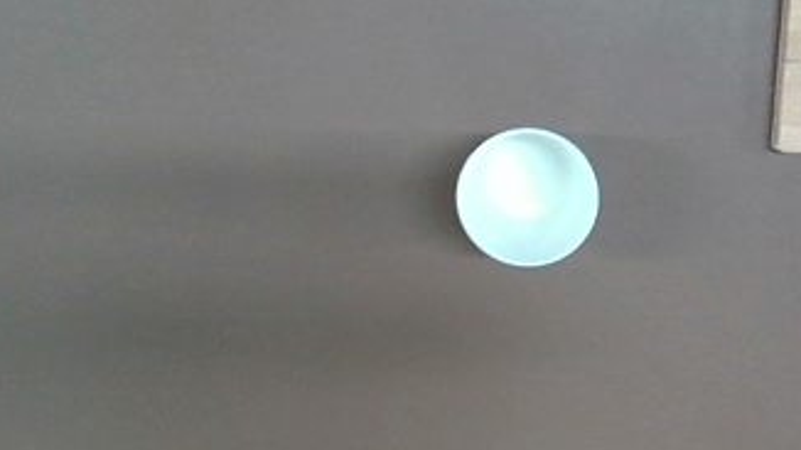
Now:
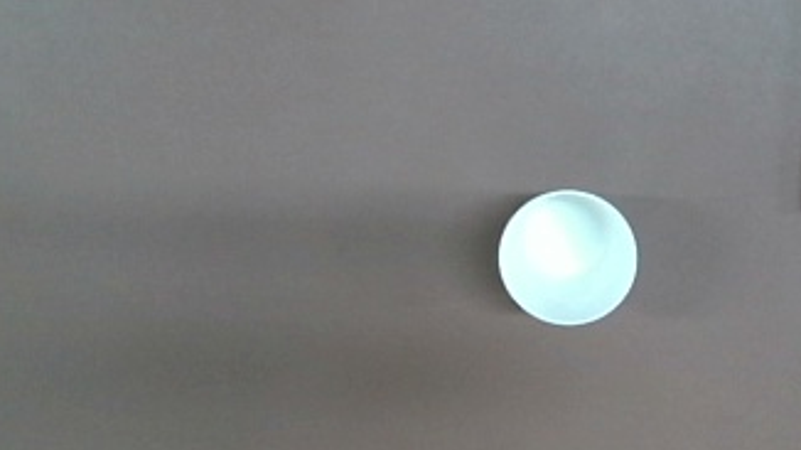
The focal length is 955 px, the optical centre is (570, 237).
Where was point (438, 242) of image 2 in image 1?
[397, 183]
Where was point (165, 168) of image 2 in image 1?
[113, 109]
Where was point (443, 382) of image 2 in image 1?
[404, 326]
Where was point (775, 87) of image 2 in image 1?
[740, 22]
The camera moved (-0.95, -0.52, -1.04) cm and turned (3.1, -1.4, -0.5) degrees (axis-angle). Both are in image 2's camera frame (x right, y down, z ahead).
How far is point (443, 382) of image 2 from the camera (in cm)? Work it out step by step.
Match in image 1: (404, 326)
Lens distortion: small
Without the rotation = (404, 326) rotated by (-3.1, 1.4, 0.5) degrees = (426, 377)
Shift in x = 426 − 443 = -17 px
Pixels from centre = 426 − 570 = -144 px
Depth = (focal length × move right − pixels from centre × move ahead) / shift = (955 × (-0.95) − (-144) × (-1.04)) / (-17) = (-907.25 − 149.76) / (-17) = -1057.01 / (-17) = 62.2 cm
